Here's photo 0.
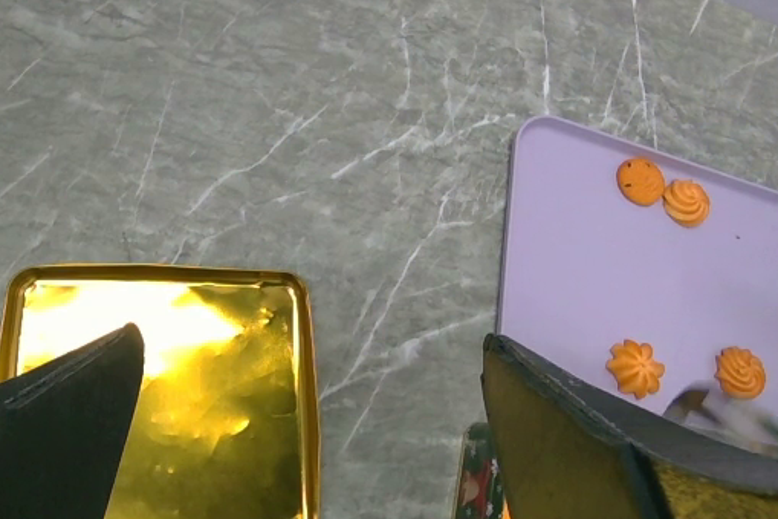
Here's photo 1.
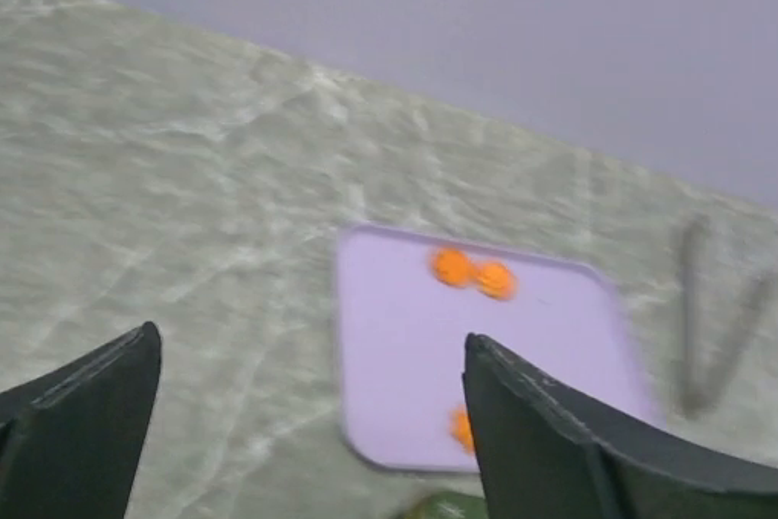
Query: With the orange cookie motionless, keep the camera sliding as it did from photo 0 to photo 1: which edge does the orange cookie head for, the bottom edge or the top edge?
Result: the bottom edge
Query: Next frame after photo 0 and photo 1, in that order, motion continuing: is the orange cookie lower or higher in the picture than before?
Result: lower
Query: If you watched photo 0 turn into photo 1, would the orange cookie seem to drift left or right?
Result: left
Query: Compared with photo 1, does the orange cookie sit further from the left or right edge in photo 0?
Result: left
